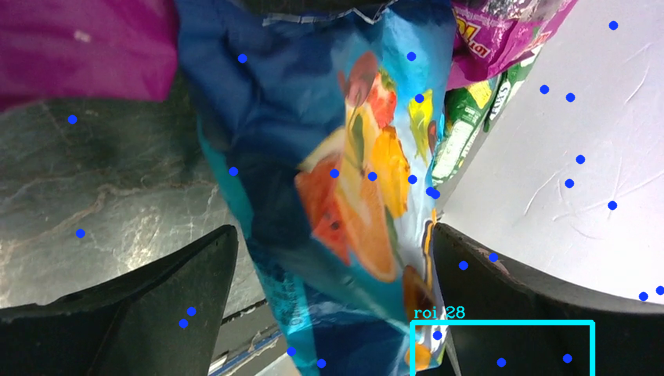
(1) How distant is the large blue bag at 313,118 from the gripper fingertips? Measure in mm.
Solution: 61 millimeters.
